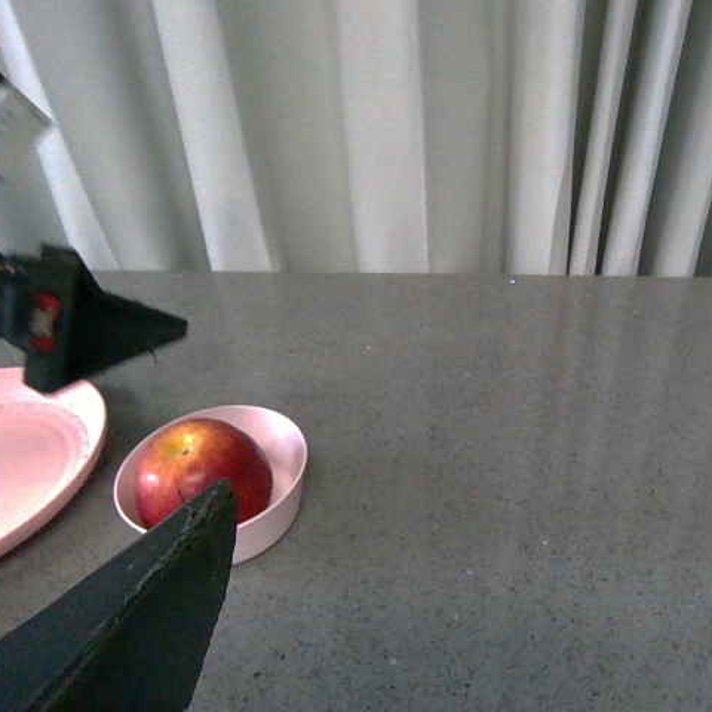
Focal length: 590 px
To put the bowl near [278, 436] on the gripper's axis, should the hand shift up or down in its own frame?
down
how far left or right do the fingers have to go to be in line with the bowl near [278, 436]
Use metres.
0.121m to the left
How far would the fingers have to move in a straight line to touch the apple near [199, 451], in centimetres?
29.4cm
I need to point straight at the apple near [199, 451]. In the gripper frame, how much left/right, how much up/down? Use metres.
0.148m to the left, then 0.153m down
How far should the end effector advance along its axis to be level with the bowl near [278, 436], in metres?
0.269m
